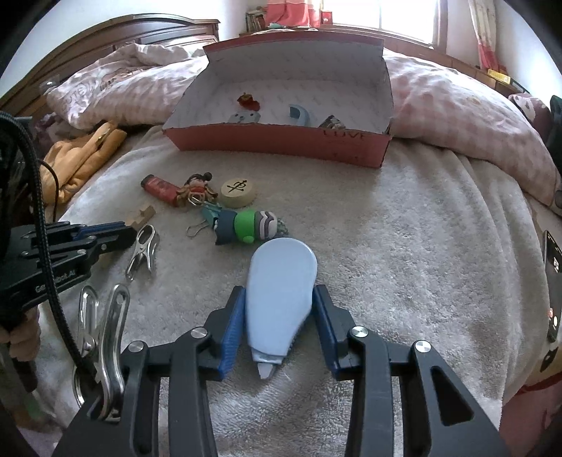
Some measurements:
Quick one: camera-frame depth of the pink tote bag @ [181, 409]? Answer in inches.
pink tote bag not found
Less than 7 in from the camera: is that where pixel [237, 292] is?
yes
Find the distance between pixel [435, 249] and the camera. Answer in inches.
5.6
